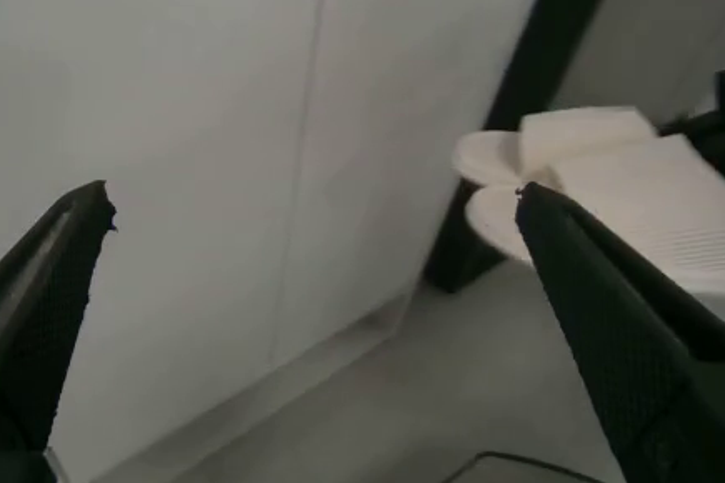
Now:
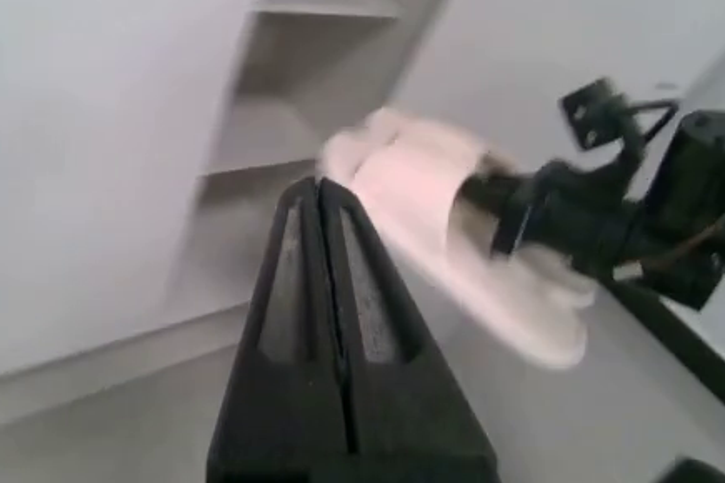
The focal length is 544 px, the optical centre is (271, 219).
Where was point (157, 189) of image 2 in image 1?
[259, 188]
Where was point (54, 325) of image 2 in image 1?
[164, 360]
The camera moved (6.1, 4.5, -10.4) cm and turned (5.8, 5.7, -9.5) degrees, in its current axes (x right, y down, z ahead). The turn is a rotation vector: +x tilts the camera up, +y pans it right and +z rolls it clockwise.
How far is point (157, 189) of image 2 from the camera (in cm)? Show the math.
Match in image 1: (259, 188)
Lens distortion: small
With the camera's turn undone = (259, 188) rotated by (-5.8, -5.7, 9.5) degrees = (206, 237)
Disparity in x = 206 - 157 = 49 px
Pixels from centre = 206 - 271 = -65 px
Depth = (focal length * move right - pixels from centre * move ahead) / disparity = (544 * 6.1 - (-65) * (-10.4)) / 49 = (3318.4 - 676) / 49 = 2642.4 / 49 = 53.9 cm
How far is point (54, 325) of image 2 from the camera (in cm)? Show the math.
Match in image 1: (164, 360)
Lens distortion: small
With the camera's turn undone = (164, 360) rotated by (-5.8, -5.7, 9.5) degrees = (74, 399)
Disparity in y = 399 - 325 = 74 px
Pixels from centre = 399 - 219 = 180 px
Depth = (focal length * move down - pixels from centre * move ahead) / disparity = (544 * 4.5 - 180 * (-10.4)) / 74 = (2448 - (-1872)) / 74 = 4320 / 74 = 58.4 cm
